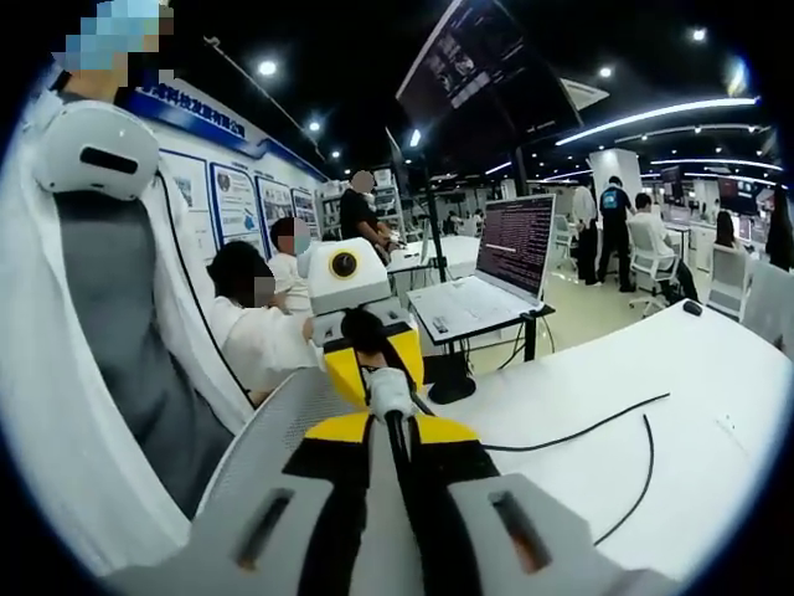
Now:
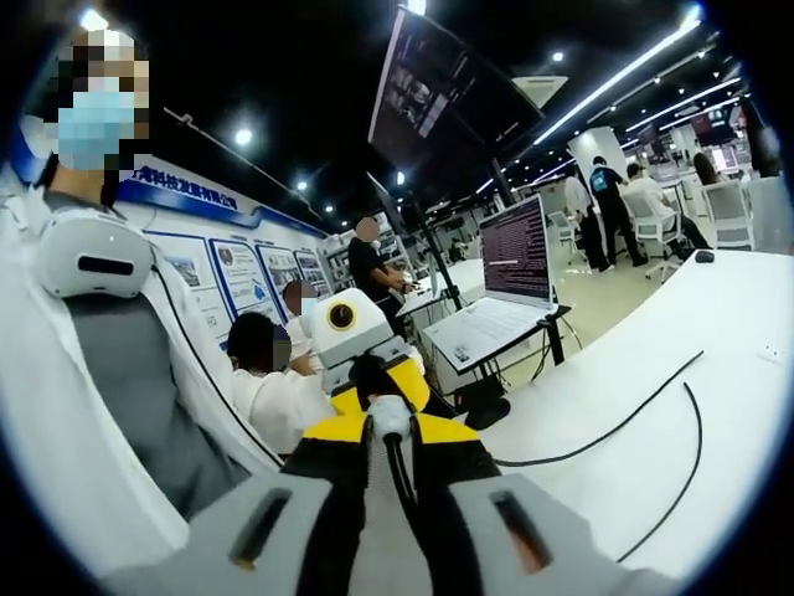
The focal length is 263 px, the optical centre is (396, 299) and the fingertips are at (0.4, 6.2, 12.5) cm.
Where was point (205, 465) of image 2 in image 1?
[170, 394]
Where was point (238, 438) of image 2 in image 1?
[207, 371]
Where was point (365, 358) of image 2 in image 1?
[359, 313]
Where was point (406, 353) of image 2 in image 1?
[405, 321]
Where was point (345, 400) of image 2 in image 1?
[341, 360]
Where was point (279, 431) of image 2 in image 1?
[250, 365]
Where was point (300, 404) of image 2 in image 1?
[278, 342]
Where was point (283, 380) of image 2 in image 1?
[264, 316]
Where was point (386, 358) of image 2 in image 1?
[384, 321]
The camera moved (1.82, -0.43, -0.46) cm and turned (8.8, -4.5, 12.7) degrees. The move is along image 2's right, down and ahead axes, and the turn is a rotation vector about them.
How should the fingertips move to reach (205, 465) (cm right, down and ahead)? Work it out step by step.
Match in image 1: (170, 394)
Lens distortion: too large to triangulate
Estimated depth ≈ 17.7 cm
Right of the camera ≈ -20.0 cm
Down from the camera ≈ 17.3 cm
From the fingertips = (right, down, depth) - fingertips = (-20.0, 17.3, 17.7) - (0.4, 6.2, 12.5) = (-20.4, 11.1, 5.2) cm
Between the fingers? no
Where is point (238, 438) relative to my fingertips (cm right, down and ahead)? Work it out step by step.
Match in image 1: (207, 371)
Lens distortion: too large to triangulate
Estimated depth ≈ 23.6 cm
Right of the camera ≈ -18.6 cm
Down from the camera ≈ 16.4 cm
From the fingertips = (right, down, depth) - fingertips = (-18.6, 16.4, 23.6) - (0.4, 6.2, 12.5) = (-19.0, 10.2, 11.1) cm
Between the fingers? no
